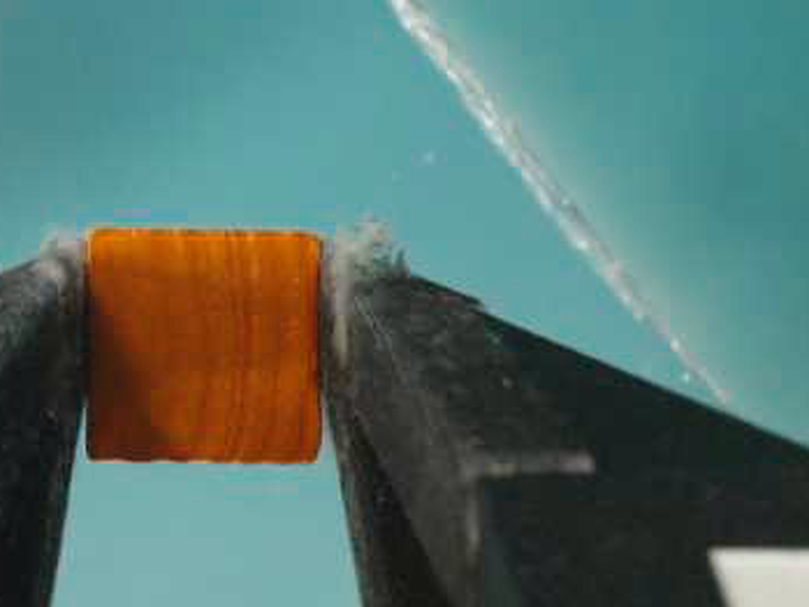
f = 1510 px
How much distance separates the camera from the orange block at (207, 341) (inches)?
5.5
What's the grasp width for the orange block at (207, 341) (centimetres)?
2.2
